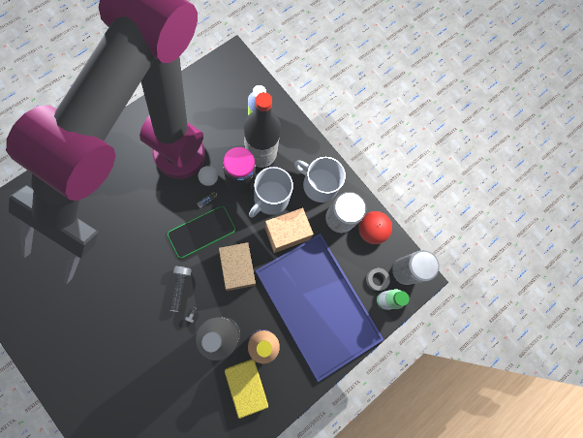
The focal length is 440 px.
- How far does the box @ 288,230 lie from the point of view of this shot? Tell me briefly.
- Maybe 976 mm.
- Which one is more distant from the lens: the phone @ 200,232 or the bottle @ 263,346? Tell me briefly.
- It would be the phone.
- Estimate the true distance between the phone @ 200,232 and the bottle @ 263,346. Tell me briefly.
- Around 324 mm.
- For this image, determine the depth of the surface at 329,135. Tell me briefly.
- Roughly 1854 mm from the viewpoint.
